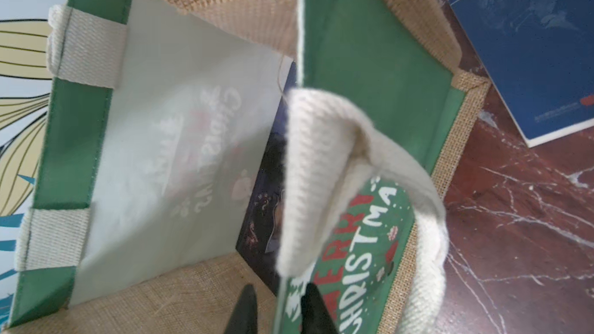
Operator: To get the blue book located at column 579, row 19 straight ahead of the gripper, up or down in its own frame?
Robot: Up.
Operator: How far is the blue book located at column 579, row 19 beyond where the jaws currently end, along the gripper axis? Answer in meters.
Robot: Approx. 0.142 m.
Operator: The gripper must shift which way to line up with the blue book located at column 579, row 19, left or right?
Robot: Right.
